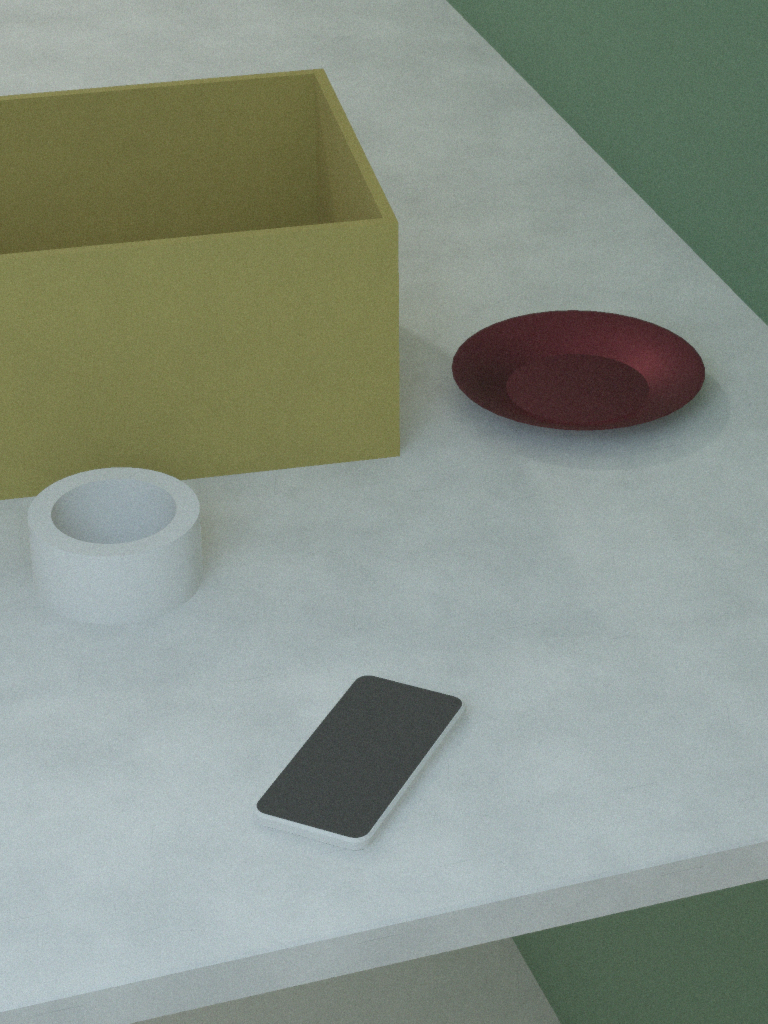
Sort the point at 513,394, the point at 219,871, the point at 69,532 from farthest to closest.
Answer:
the point at 513,394, the point at 69,532, the point at 219,871

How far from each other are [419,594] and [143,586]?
0.553 ft

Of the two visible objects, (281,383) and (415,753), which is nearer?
(415,753)

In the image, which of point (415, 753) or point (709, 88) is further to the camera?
point (709, 88)

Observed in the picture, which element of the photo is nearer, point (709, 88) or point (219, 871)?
point (219, 871)

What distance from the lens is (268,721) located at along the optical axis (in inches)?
60.85

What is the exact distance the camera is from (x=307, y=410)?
1768 millimetres

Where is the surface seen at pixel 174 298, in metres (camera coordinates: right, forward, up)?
(-0.131, 1.707, 0.134)

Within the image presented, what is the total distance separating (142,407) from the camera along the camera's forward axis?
68.59 inches

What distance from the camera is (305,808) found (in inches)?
57.60

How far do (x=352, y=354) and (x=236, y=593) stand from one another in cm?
19.1

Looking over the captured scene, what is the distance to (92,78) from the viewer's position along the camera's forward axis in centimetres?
236.0

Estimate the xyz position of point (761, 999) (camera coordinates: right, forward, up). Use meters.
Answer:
(0.304, 2.191, -0.392)

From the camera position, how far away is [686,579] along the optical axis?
65.70 inches

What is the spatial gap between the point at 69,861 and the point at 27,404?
0.39 meters

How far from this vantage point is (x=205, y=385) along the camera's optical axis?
174.3cm

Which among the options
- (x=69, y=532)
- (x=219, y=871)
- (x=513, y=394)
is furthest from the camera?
(x=513, y=394)

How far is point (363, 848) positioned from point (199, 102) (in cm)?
67.3

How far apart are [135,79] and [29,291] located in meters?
0.71

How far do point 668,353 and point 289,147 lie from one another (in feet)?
1.02

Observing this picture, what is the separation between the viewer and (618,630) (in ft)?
5.32

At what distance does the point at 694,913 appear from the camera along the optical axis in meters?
2.30

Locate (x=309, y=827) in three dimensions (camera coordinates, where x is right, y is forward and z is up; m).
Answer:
(-0.040, 1.450, -0.168)
